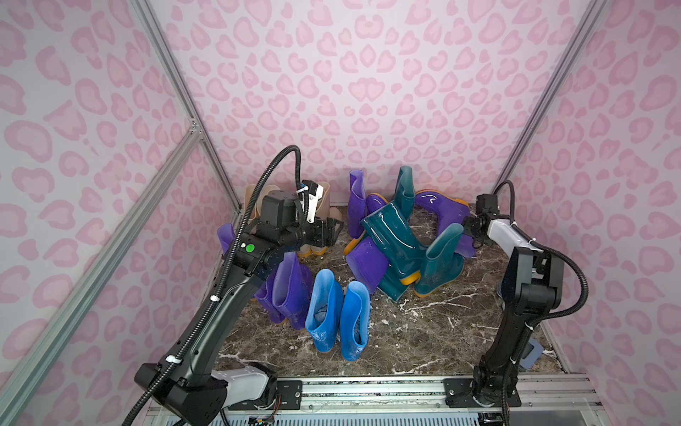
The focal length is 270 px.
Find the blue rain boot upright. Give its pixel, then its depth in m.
(322, 321), 0.616 m
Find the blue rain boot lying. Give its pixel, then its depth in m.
(356, 304), 0.666 m
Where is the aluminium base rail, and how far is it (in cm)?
(577, 392), 76.6 cm
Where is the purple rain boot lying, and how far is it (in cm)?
(360, 206), 90.7 cm
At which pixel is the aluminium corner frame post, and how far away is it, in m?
(81, 297), 0.524 m
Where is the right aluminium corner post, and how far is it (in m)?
(578, 37), 0.747 m
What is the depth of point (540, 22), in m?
0.75
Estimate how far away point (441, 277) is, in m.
0.93
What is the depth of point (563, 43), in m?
0.78
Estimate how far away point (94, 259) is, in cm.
58.2
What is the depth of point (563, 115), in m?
0.85
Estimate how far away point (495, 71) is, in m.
0.85
